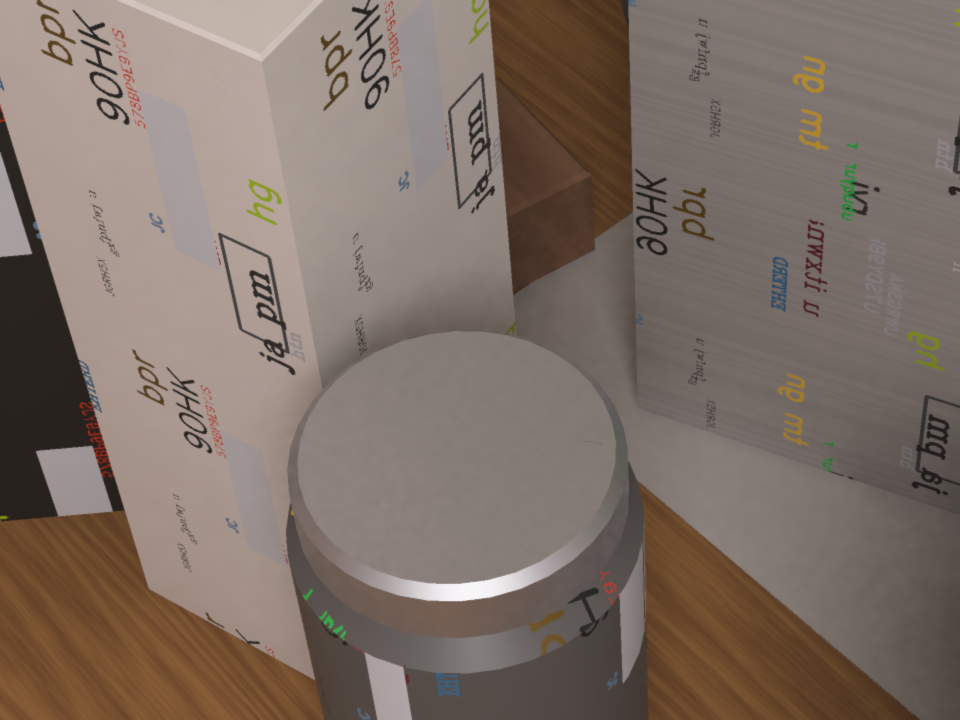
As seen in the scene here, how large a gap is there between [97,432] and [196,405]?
83 millimetres

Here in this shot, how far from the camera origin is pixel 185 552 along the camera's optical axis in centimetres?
54.4

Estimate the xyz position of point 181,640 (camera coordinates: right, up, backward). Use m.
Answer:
(-0.072, -0.067, -0.562)

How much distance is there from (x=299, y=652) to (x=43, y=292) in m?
0.102

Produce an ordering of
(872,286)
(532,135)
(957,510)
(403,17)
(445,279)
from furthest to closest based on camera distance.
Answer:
1. (532,135)
2. (957,510)
3. (872,286)
4. (445,279)
5. (403,17)

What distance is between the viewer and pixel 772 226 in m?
0.524

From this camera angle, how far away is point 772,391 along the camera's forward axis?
56.7 centimetres

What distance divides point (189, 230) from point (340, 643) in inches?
3.39

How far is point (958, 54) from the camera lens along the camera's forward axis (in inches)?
18.20

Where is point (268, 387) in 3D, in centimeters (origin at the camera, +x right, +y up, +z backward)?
(-4.2, -0.5, -46.4)

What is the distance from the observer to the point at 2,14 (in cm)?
42.4

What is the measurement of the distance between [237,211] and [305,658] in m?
0.156

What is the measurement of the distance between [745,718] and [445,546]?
17.0 cm

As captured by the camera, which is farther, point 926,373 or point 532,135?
point 532,135

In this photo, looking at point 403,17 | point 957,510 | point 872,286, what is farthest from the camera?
point 957,510

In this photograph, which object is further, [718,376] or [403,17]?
[718,376]

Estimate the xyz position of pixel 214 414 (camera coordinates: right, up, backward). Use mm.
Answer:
(-55, -11, -486)

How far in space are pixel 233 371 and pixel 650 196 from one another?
11.8 centimetres

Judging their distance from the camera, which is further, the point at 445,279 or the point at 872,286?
the point at 872,286

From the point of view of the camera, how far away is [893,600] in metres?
0.556

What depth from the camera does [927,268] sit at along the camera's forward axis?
511 mm

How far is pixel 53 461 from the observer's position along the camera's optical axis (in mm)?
571

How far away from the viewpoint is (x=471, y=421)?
407 mm
